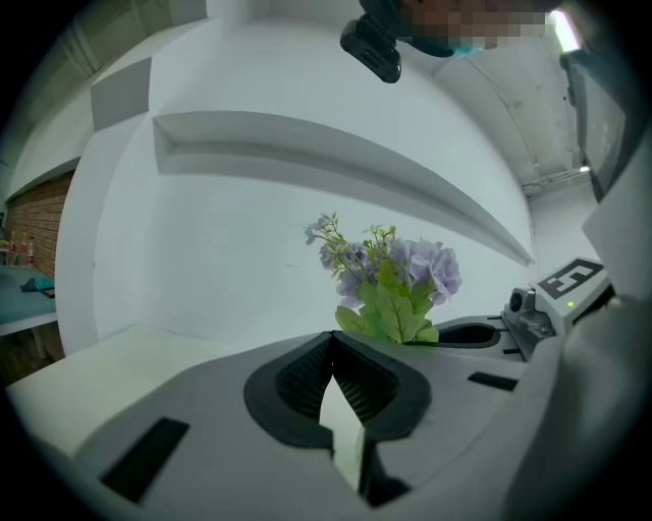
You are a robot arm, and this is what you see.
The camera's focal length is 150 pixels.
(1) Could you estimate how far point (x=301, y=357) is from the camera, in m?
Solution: About 0.071 m
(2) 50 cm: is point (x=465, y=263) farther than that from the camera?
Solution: Yes
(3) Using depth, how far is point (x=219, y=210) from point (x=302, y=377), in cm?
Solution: About 56.3 cm
